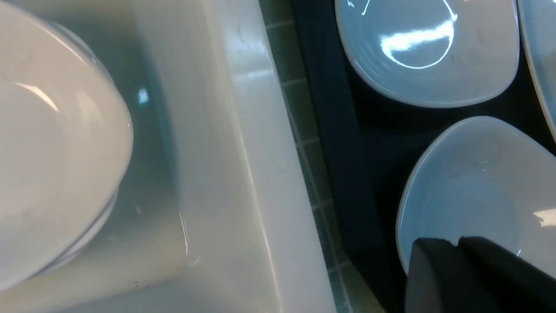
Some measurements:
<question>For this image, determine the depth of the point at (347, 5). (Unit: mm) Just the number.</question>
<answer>320</answer>
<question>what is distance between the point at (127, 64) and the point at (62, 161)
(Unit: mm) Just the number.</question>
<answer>79</answer>
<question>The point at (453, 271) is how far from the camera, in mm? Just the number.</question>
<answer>102</answer>
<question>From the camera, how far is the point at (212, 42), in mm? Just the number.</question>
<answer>172</answer>
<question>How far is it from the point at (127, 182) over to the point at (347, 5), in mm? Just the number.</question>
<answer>174</answer>
